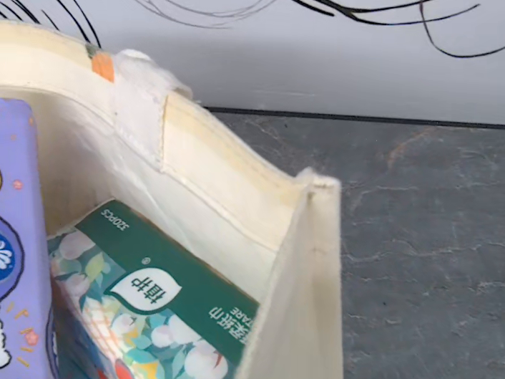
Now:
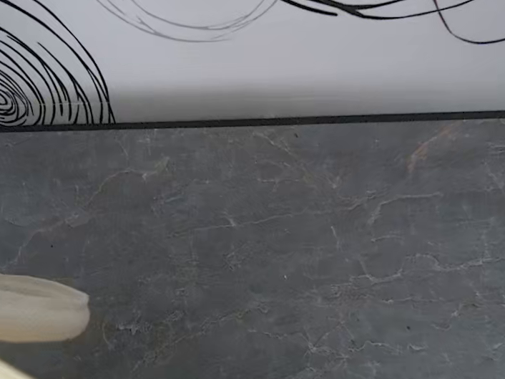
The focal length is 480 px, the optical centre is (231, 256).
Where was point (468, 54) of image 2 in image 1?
[445, 66]
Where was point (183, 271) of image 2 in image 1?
hidden
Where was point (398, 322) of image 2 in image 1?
[375, 298]
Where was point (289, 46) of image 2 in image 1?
[286, 41]
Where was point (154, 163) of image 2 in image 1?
hidden
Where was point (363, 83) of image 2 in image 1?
[350, 84]
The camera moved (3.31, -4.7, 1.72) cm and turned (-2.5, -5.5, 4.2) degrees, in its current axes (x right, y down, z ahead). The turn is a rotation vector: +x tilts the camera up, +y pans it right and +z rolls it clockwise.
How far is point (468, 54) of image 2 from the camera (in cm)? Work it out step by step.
In image 1: (445, 66)
Lens distortion: small, but non-square pixels can throw off triangulation
Depth by eye ≈ 45.4 cm
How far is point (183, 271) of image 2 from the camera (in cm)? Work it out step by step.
In image 1: hidden, so can't triangulate
Depth by eye ≈ 47.1 cm
